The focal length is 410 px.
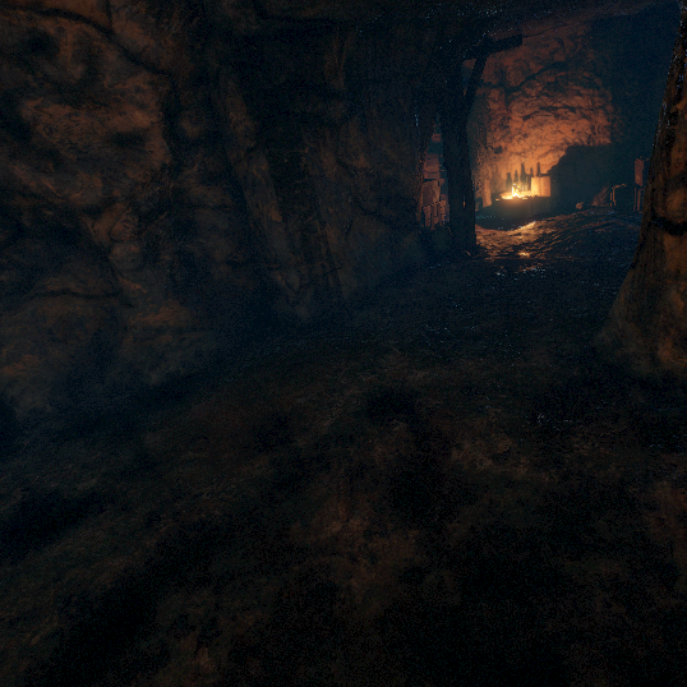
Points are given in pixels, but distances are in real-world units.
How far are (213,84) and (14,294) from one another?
169 inches

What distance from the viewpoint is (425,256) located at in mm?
9955

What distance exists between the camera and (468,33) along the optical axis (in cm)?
735

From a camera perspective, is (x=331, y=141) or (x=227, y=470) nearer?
(x=227, y=470)

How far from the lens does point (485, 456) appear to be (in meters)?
3.59

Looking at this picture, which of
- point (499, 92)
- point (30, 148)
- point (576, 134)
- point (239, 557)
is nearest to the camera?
point (239, 557)

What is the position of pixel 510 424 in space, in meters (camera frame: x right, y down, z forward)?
(1.62, 0.78, 3.89)

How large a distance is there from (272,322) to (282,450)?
3.91m

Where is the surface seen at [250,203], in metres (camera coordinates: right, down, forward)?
(-1.56, -2.39, 6.95)

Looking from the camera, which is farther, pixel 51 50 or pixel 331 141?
pixel 331 141

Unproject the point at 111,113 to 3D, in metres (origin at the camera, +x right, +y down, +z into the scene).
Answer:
(-3.20, -3.21, 5.75)

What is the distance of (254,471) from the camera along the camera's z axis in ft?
13.5

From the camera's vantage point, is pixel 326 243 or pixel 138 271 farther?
pixel 326 243

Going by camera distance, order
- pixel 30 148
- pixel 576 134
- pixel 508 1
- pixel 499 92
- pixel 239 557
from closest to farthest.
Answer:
pixel 239 557 → pixel 30 148 → pixel 508 1 → pixel 576 134 → pixel 499 92

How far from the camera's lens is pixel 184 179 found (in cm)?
678

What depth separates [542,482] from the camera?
127 inches

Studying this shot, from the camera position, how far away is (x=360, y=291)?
756 cm

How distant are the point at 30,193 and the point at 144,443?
3784 mm

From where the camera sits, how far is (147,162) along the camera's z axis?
6139 mm

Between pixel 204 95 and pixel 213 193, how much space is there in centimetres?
151

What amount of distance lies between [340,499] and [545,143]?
1283cm

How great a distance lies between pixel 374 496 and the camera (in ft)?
11.4

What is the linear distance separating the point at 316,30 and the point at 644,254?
5558 mm
